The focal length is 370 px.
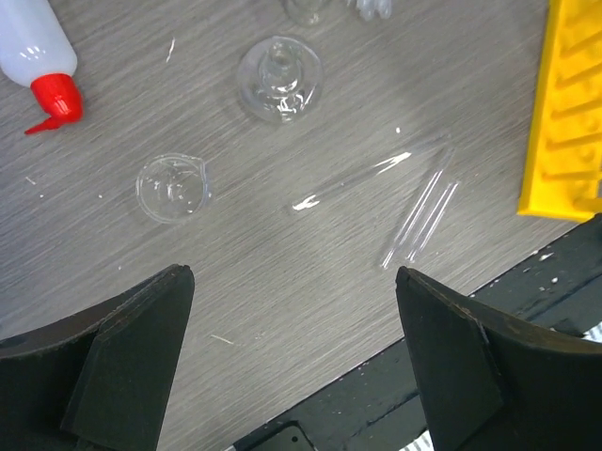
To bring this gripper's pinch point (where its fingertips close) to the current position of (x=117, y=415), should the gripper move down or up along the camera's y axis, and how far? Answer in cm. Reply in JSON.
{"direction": "down", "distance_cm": 2.7}

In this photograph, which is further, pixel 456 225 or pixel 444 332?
pixel 456 225

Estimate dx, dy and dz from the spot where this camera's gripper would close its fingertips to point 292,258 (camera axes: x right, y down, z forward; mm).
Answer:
(-7, 14, 229)

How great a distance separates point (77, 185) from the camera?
35.9 centimetres

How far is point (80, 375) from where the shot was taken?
7.2 centimetres

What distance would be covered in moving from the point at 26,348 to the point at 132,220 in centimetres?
32.2

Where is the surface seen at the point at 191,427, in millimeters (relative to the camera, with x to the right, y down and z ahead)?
(-114, 207, 379)

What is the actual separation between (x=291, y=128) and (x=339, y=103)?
0.055 metres

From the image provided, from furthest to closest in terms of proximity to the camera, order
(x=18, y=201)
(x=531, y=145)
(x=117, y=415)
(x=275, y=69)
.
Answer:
(x=531, y=145), (x=18, y=201), (x=275, y=69), (x=117, y=415)

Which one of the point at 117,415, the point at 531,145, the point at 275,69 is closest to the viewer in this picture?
the point at 117,415

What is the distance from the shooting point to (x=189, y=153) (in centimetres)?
36.6

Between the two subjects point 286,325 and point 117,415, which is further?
point 286,325

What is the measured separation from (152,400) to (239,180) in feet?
0.923

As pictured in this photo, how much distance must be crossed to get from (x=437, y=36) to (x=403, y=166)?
0.140m

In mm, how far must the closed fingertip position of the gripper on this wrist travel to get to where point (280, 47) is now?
226

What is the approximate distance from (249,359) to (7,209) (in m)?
0.280

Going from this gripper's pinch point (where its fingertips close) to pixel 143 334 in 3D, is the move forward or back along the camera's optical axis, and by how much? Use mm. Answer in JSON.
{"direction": "back", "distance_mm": 48}

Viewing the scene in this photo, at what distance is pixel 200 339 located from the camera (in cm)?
37.5

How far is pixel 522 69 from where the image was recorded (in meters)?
0.387

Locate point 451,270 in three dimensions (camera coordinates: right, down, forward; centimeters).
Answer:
(15.9, 4.5, 39.2)

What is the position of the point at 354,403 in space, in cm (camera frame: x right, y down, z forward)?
(5.5, 18.7, 39.0)

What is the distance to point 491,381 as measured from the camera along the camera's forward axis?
0.076m

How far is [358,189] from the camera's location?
0.380m

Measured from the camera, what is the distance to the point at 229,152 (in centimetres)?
36.8

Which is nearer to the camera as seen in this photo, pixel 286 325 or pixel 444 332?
pixel 444 332

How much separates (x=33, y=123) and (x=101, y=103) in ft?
0.221

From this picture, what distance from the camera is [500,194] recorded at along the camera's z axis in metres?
0.392
